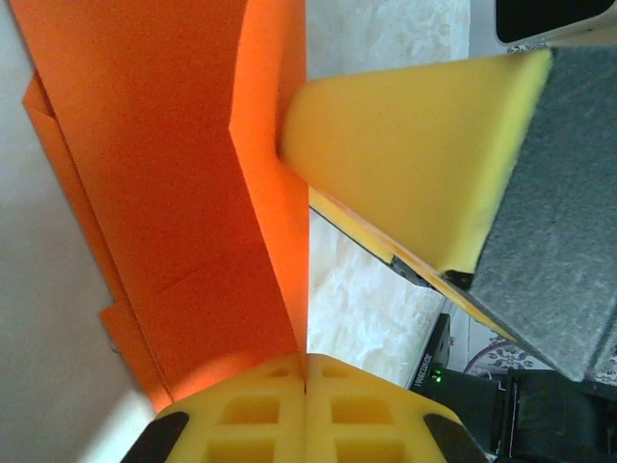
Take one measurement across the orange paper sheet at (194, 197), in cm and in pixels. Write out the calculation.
Actual size ~ 4.8 cm
Opposite edges: (70, 200), (307, 195)
Size in pixels = sqrt((307 - 70)**2 + (200 - 195)**2) = 237 px
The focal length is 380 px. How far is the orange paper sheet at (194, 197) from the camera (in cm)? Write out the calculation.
Distance from the camera = focal length * actual size / size in pixels = 380 * 4.8 / 237 = 7.7 cm
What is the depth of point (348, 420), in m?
0.073
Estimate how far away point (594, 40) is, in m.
0.109
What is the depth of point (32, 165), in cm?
6.9
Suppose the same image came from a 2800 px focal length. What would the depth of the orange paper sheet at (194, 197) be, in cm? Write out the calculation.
Distance from the camera = focal length * actual size / size in pixels = 2800 * 4.8 / 237 = 56.7 cm
